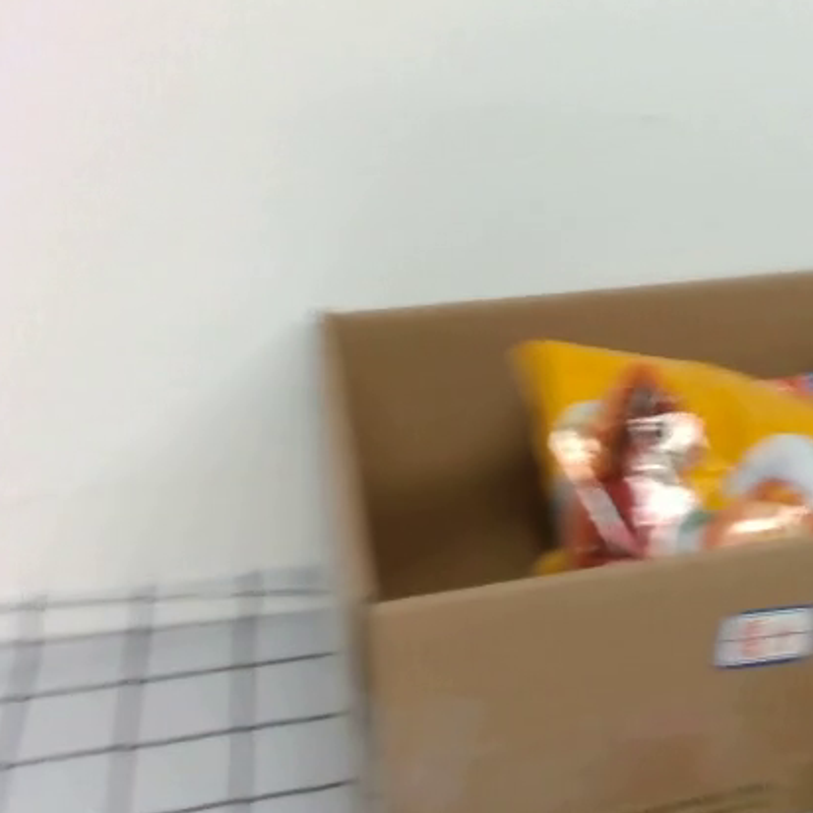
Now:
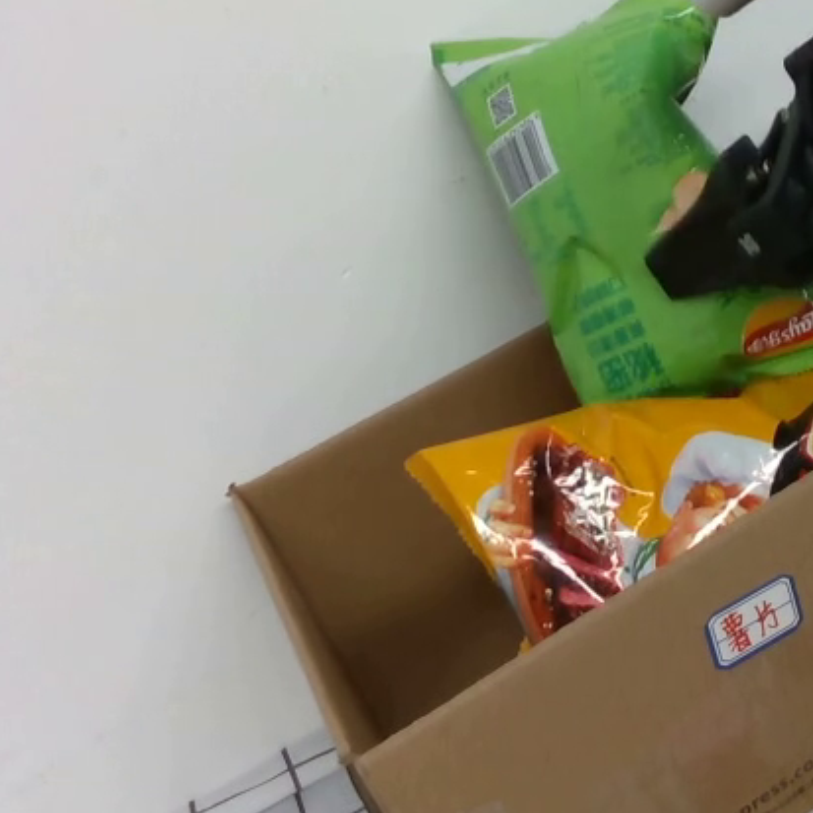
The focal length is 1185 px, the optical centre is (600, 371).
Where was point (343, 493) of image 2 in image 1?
[415, 362]
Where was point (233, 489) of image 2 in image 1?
[326, 313]
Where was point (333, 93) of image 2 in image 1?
out of view
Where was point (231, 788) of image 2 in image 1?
[192, 589]
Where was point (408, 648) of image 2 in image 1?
[407, 530]
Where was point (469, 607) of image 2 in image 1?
[478, 517]
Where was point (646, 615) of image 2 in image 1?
[678, 586]
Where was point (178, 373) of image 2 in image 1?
[319, 186]
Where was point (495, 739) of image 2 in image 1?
[505, 640]
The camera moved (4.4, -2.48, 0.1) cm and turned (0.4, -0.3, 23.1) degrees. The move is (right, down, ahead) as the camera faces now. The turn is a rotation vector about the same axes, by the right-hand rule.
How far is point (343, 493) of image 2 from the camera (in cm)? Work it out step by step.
In image 1: (415, 362)
Lens distortion: small
Without the rotation = (415, 362) rotated by (-0.4, 0.3, -23.1) degrees = (434, 442)
Disparity in x = 434 − 343 = 91 px
Pixels from centre = 434 − 600 = -166 px
Depth = (focal length × move right − pixels from centre × move ahead) ÷ disparity = (1185 × 4.4 − (-166) × 0.1) ÷ 91 = (5214 − (-16.6)) ÷ 91 = 5230.6 ÷ 91 = 57.5 cm
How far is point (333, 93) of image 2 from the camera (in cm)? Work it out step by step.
In image 1: out of view, so can't triangulate
Estimated depth ≈ 52.8 cm
